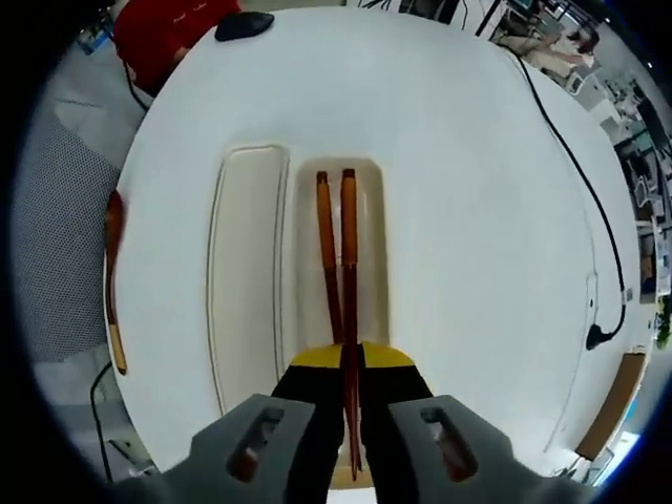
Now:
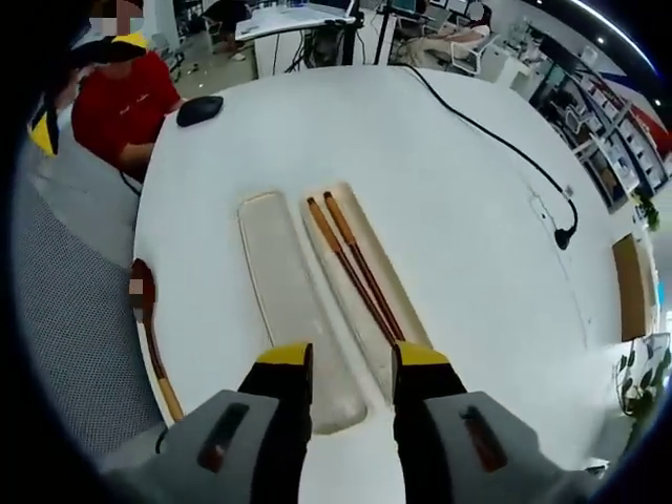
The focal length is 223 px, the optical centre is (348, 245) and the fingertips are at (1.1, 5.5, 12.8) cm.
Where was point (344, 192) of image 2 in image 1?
[371, 178]
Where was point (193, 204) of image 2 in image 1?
[187, 136]
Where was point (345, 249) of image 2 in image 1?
[339, 267]
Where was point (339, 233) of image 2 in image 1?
[340, 240]
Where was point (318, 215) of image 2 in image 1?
[323, 202]
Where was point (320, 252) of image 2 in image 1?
[304, 256]
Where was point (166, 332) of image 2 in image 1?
[124, 278]
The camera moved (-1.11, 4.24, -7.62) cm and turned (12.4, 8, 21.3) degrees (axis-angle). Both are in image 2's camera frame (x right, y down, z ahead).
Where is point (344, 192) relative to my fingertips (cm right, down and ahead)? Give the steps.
Same point in image 1: (371, 178)
Lens distortion: small
With the camera's turn undone = (371, 178) rotated by (-12.4, -8, -21.3) degrees = (324, 229)
Shift in y = 229 - 192 = 37 px
Pixels from centre = 229 - 245 = -16 px
Depth = (focal length · move down - pixels from centre · move ahead) / shift = (223 · 4.24 - (-16) · (-7.62)) / 37 = (945.52 - 121.92) / 37 = 823.6 / 37 = 22.3 cm
Right of the camera = (x - centre x) · depth / focal length = (344 - 348) · 22.3 / 223 = -0.4 cm
Down from the camera = (y - centre y) · depth / focal length = (192 - 245) · 22.3 / 223 = -5.3 cm
Offset = (right, down, depth) - fingertips = (-0.4, -5.3, 22.3) - (1.1, 5.5, 12.8) = (-1.5, -10.8, 9.5) cm
If I closed now, would that point be between the fingertips? no
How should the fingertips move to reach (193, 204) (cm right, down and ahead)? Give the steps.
Same point in image 1: (187, 136)
Lens distortion: too large to triangulate
Depth by eye ≈ 21.7 cm
Right of the camera ≈ -18.5 cm
Down from the camera ≈ -4.9 cm
Offset = (right, down, depth) - fingertips = (-18.5, -4.9, 21.7) - (1.1, 5.5, 12.8) = (-19.6, -10.4, 8.9) cm
If I closed now, would that point be between the fingertips? no
